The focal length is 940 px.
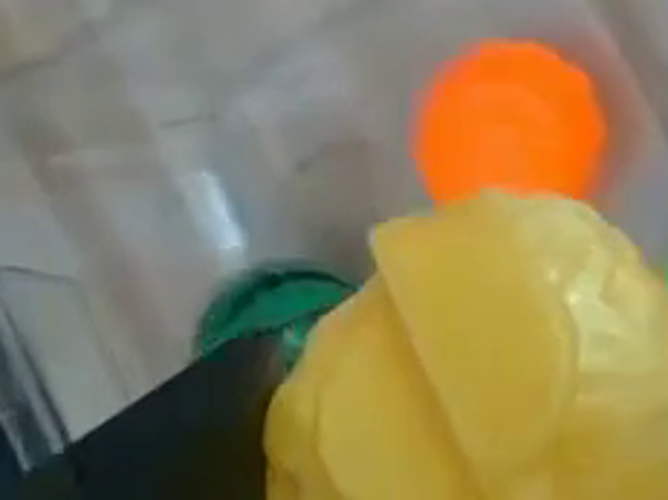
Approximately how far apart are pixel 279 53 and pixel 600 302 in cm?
25.6

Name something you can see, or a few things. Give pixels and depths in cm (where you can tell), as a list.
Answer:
- lumpy yellow fruit (498, 432): 7.6 cm
- clear tub (91, 241)

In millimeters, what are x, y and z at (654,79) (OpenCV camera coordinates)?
(87, -46, 247)

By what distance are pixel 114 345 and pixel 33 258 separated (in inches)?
2.23

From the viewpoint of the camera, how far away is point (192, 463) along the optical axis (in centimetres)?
7.4

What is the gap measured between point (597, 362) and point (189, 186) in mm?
299

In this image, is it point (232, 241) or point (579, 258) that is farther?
point (232, 241)

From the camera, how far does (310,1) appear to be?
307 mm

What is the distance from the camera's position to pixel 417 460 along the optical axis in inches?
3.09

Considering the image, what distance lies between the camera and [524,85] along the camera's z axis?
195 millimetres

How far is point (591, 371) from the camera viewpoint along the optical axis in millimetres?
76

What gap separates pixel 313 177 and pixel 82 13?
0.121 meters

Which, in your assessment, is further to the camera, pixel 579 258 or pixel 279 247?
pixel 279 247

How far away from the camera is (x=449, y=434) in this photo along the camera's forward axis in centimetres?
7.8

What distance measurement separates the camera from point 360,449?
8.0 cm

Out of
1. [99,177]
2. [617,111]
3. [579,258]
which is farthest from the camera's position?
[99,177]

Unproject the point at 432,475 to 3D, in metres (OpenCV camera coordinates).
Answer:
(0.008, 0.018, 0.078)

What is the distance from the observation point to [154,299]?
39.3 centimetres
